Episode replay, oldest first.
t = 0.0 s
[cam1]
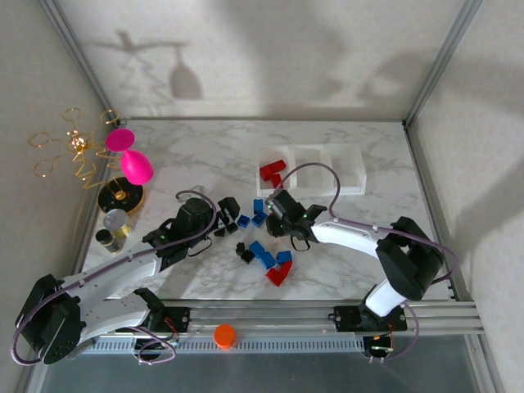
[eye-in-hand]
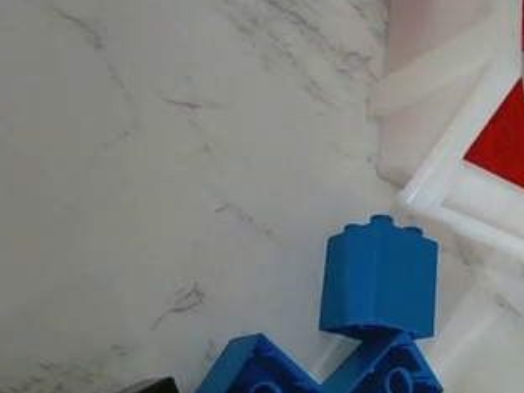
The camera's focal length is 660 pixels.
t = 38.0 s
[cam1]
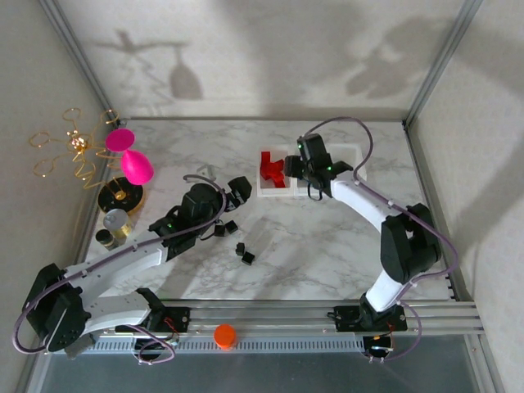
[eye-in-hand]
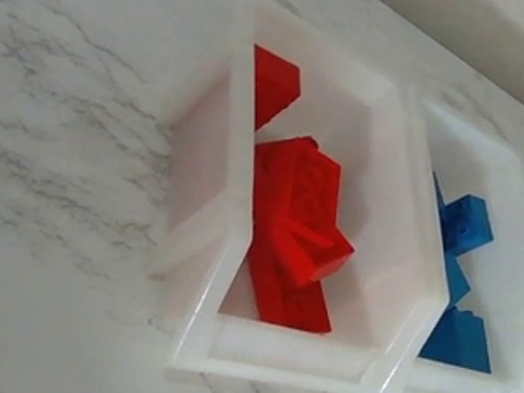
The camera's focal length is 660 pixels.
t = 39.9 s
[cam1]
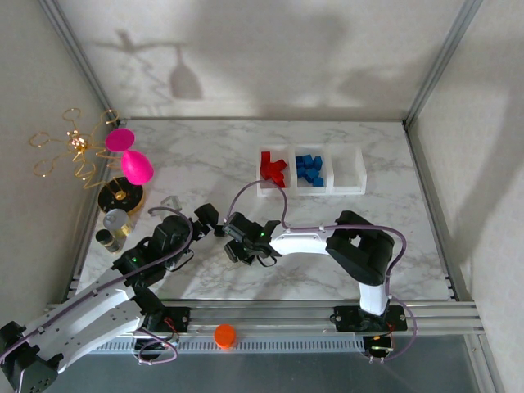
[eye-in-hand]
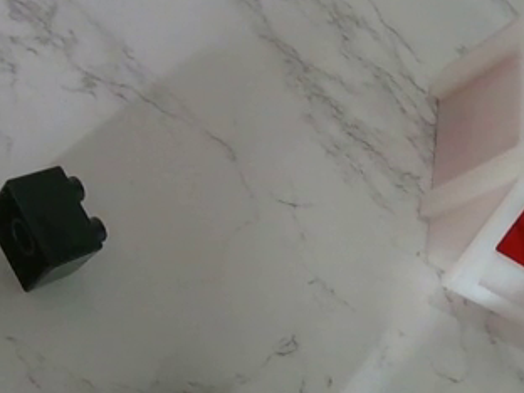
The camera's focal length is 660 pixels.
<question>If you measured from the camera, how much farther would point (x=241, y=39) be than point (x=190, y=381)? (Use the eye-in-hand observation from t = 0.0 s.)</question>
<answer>About 5.0 centimetres.</answer>
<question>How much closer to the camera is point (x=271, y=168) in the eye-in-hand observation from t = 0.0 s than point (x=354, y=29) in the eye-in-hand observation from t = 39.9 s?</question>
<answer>14.4 centimetres.</answer>
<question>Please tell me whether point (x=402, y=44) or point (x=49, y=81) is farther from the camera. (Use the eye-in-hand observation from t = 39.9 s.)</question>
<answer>Point (x=402, y=44).</answer>
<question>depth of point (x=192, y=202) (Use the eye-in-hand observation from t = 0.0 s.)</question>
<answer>About 23.7 centimetres.</answer>
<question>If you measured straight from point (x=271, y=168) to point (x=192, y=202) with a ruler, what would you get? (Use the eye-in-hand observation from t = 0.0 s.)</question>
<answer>About 3.8 centimetres.</answer>
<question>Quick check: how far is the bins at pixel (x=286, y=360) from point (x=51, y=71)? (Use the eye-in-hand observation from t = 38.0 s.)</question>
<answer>About 18.4 centimetres.</answer>
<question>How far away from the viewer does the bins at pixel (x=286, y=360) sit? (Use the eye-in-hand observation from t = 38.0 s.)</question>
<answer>About 30.3 centimetres.</answer>
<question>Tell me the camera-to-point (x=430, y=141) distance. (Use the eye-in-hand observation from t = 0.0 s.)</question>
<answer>About 25.3 centimetres.</answer>
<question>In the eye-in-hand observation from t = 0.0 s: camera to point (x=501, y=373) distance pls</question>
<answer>About 30.1 centimetres.</answer>
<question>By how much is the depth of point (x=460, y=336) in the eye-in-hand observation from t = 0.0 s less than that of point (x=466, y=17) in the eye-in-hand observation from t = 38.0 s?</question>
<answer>33.6 centimetres.</answer>
